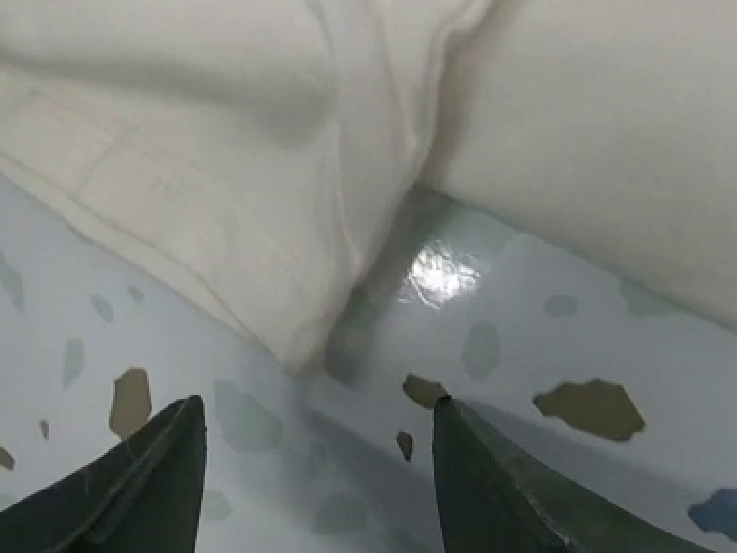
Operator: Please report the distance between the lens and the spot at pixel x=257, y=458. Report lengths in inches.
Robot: 6.8
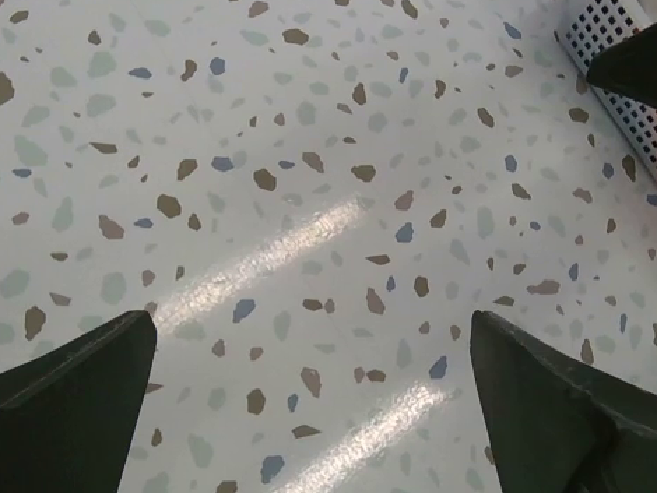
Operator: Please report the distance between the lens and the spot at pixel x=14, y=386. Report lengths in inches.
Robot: 3.6
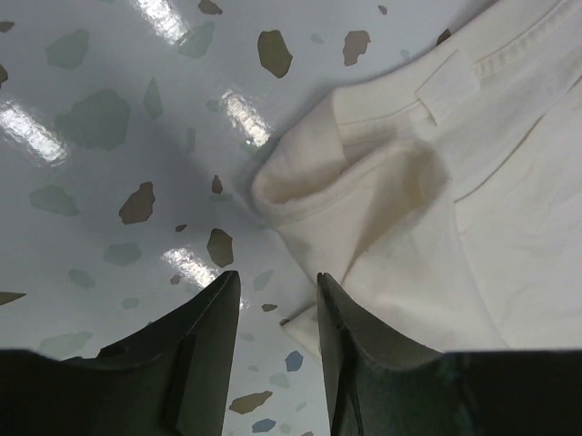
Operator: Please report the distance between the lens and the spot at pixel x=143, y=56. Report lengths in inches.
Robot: 5.3
